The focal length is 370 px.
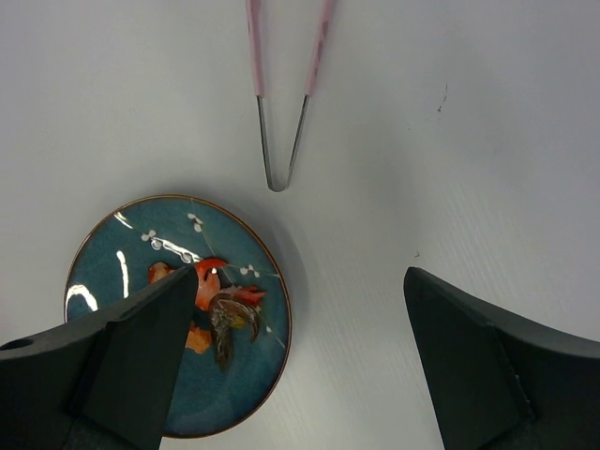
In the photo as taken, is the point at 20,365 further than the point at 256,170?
No

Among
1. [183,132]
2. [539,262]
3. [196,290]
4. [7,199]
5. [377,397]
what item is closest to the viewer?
[196,290]

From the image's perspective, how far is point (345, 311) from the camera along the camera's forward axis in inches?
12.62

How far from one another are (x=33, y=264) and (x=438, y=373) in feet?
1.354

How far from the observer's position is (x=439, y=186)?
303mm

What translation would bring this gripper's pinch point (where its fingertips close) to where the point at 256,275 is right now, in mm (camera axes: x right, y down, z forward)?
(-39, 20, 165)

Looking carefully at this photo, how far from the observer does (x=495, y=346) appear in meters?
0.080

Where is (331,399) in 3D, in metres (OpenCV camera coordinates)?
(0.025, 0.152, 0.326)

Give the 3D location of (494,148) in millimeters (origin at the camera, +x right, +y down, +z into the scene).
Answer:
(154, -65, 294)

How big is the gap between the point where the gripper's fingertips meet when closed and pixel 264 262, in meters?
0.158

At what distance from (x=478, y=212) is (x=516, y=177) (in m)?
0.040

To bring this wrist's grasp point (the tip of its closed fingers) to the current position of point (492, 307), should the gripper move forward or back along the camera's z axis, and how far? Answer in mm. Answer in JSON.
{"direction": "back", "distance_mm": 51}

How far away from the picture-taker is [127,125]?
349mm

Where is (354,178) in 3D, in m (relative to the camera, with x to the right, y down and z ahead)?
(0.044, -0.043, 0.314)

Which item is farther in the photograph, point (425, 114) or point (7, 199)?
point (7, 199)

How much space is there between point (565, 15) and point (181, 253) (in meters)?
0.370

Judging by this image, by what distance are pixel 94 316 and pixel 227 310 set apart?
0.221 meters

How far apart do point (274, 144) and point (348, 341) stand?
0.185 m

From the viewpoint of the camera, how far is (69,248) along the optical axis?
36.6 centimetres

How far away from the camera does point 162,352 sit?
114 millimetres

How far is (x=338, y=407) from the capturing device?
32.5cm

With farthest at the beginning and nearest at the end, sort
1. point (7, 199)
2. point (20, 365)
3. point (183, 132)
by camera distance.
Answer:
point (7, 199)
point (183, 132)
point (20, 365)

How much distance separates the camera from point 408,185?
12.08 inches

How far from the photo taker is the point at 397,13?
0.993 ft

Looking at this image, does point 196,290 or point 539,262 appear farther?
point 539,262

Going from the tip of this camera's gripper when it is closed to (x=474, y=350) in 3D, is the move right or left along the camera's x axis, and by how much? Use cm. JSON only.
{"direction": "right", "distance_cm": 4.4}

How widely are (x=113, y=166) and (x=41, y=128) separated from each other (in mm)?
90
